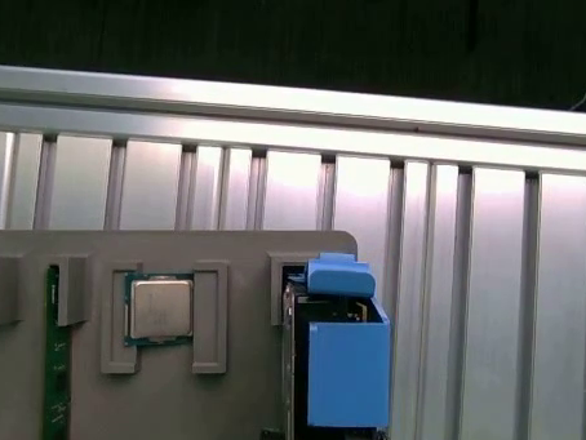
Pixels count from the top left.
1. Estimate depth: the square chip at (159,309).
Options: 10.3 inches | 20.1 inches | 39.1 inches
10.3 inches
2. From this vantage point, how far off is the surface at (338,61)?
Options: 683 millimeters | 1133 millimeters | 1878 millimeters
1133 millimeters
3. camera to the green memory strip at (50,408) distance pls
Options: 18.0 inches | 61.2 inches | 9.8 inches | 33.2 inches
9.8 inches
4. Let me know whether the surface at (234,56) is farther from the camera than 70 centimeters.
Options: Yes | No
Yes
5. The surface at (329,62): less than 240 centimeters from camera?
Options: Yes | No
Yes
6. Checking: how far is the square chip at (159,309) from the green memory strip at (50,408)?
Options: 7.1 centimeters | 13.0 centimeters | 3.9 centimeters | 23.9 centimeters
7.1 centimeters
